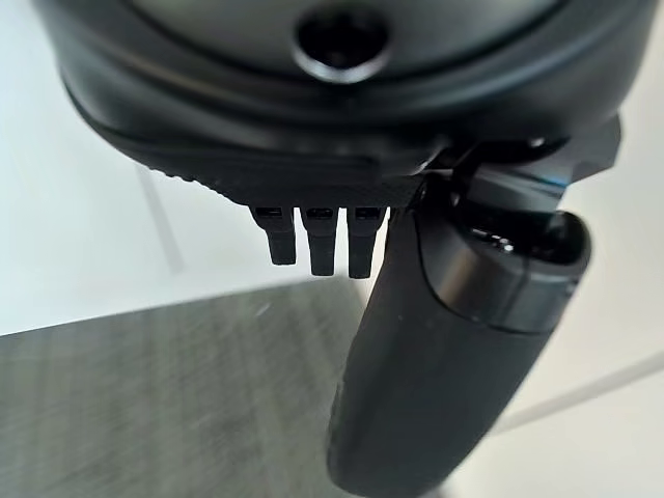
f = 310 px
Q: How far away from the viewer does the spot at pixel (125, 323) sit? Use metres.
A: 0.581
Q: How far away from the viewer does the spot at pixel (505, 164) sit? Use metres.
A: 0.060
Q: How far away from the viewer does the spot at pixel (7, 212) sit? Use metres.
A: 0.390
Q: How far away from the viewer does the spot at pixel (37, 327) sit? Use metres.
A: 0.545
Q: How far away from the viewer does the spot at pixel (433, 365) sit? Use metres.
A: 0.069
Q: How far away from the viewer does the spot at pixel (226, 208) sit? Use metres.
A: 0.497
